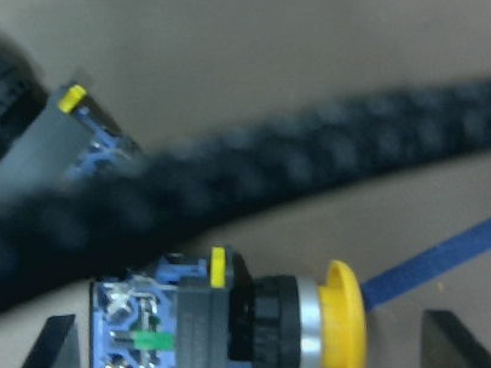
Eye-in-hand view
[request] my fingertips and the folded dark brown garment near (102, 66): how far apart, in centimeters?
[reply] I don't see a folded dark brown garment.
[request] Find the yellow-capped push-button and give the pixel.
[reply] (229, 328)
